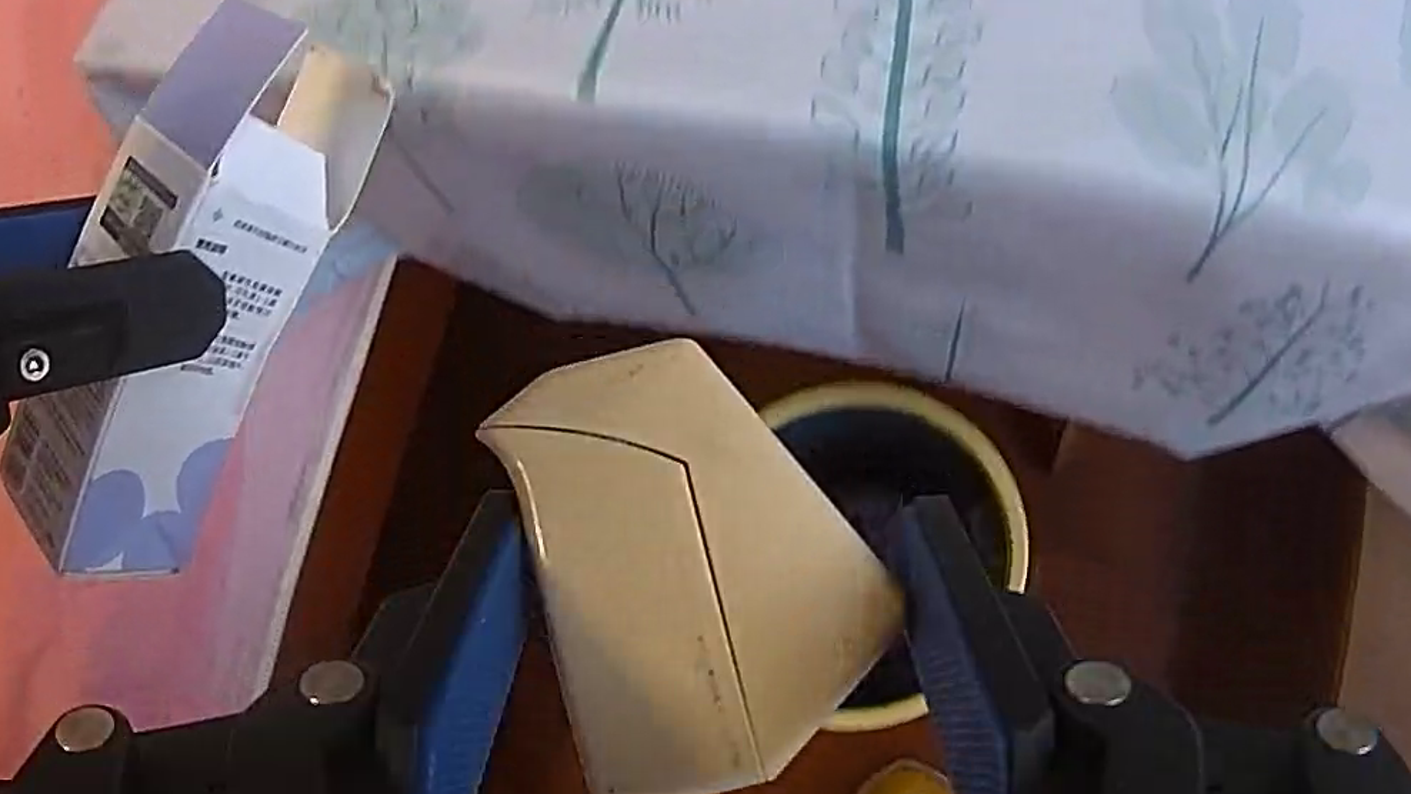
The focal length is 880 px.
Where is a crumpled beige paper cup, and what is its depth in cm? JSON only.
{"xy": [694, 573], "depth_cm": 10.8}
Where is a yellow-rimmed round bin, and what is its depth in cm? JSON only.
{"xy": [994, 487], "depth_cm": 59.1}
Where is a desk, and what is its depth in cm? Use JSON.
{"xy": [1030, 66], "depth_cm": 22.7}
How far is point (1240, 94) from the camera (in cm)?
21.3
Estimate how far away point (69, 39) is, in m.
0.538
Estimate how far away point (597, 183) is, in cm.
27.4
